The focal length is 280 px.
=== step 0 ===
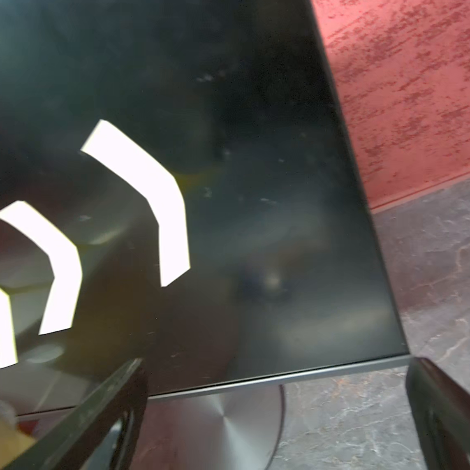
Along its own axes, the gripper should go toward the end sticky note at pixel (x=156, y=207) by 60 mm to the left and 30 mm up.
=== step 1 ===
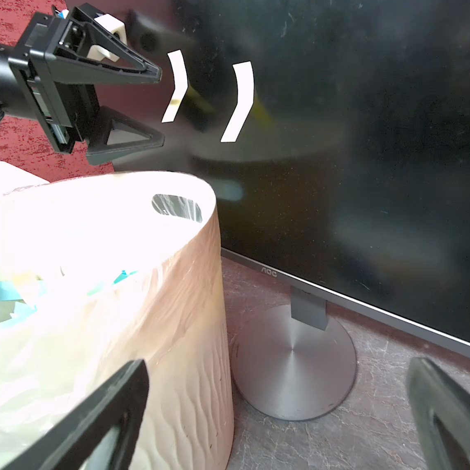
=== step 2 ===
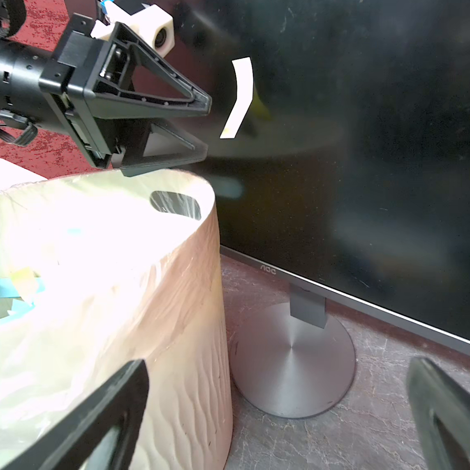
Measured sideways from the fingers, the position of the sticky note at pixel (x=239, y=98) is 36 mm to the left.
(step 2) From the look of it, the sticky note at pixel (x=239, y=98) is 276 mm from the camera.
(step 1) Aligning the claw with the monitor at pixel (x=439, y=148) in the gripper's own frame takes 120 mm to the right and 40 mm up.
